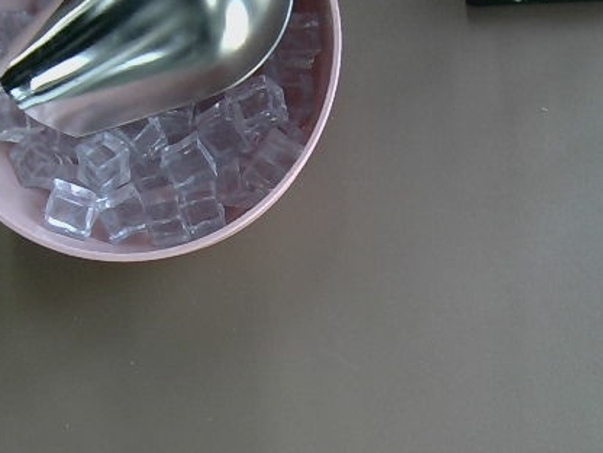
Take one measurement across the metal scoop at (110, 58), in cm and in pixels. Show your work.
True span: about 13.5 cm
Edge pixels: (6, 58), (265, 58)
Span in the image = 265 - 6 = 259 px
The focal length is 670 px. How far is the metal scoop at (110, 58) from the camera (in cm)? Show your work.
Distance = focal length * true span / span in the image = 670 * 13.5 / 259 = 34.9 cm
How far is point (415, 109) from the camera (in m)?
0.41
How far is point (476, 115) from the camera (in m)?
0.41
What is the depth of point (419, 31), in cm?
41.4
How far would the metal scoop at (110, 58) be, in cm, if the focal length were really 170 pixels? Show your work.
Distance = focal length * true span / span in the image = 170 * 13.5 / 259 = 8.9 cm
